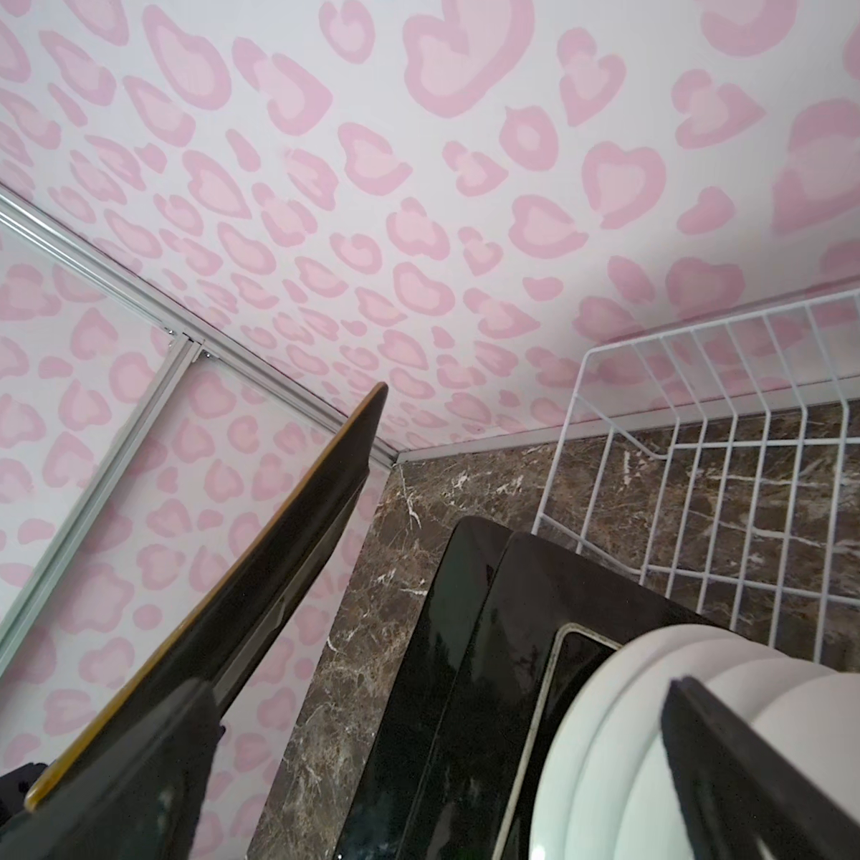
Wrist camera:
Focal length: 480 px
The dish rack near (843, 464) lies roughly 41.4 cm from the fingertips.
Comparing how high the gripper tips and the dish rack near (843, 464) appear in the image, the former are lower.
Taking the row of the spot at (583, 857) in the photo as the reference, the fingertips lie above it.
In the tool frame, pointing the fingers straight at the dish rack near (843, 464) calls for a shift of 30.9 cm to the right and 9.6 cm down.
